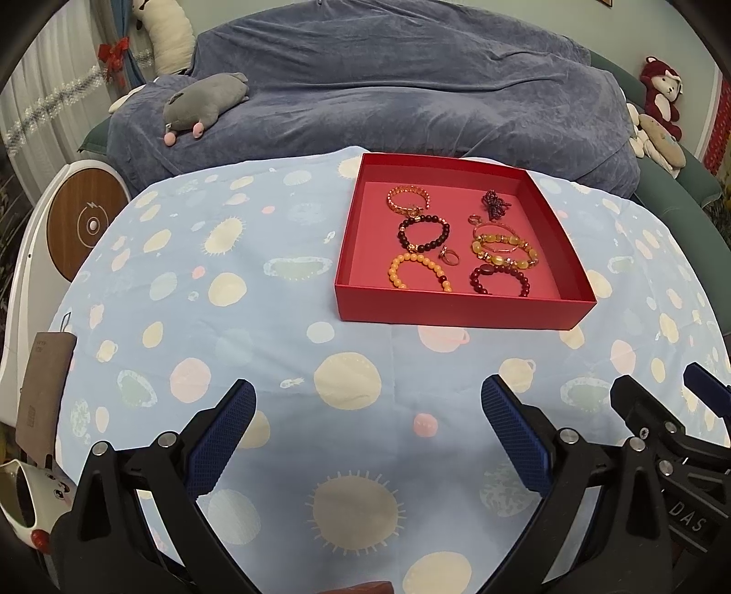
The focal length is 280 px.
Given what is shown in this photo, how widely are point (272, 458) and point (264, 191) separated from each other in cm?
36.3

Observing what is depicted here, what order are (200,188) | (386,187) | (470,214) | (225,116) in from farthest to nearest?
(225,116) > (200,188) > (386,187) > (470,214)

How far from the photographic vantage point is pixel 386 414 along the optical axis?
0.661ft

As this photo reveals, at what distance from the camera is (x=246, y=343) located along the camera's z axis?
0.24 meters

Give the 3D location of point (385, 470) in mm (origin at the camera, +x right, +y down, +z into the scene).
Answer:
(14, 126, 176)

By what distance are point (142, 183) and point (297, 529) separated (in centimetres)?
125.7

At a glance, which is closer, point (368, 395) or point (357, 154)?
point (368, 395)

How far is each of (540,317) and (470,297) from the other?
8.1 cm

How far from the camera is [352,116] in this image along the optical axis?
741 mm

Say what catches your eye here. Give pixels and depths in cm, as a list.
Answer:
- red box (461, 313): 22.4 cm

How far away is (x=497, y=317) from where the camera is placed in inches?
8.89

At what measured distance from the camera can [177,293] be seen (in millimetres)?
277

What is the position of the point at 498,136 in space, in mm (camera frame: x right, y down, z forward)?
(426, -517, 728)

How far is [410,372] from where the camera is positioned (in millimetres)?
221

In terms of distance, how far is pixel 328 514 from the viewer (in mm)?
156

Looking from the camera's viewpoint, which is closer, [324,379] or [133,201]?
[324,379]

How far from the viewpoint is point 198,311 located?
261 mm

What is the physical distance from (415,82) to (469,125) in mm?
406
